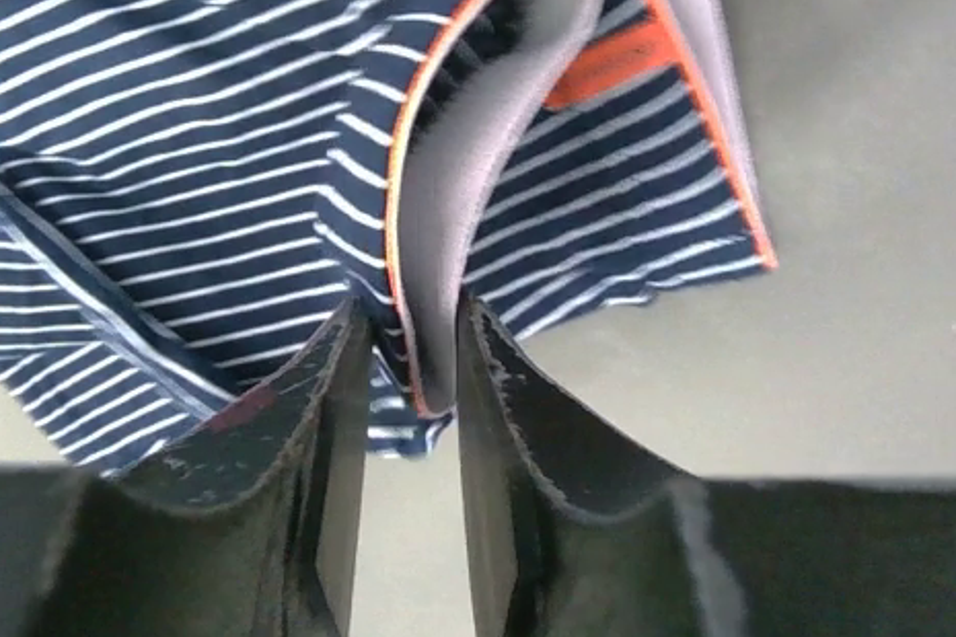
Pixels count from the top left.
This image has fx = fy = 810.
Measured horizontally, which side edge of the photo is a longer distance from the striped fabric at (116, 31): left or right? Right.
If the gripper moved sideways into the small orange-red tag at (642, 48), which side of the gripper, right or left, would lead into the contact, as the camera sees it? Right.
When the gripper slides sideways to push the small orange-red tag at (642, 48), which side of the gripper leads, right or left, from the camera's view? Right.
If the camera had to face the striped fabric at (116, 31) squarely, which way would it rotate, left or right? Left.
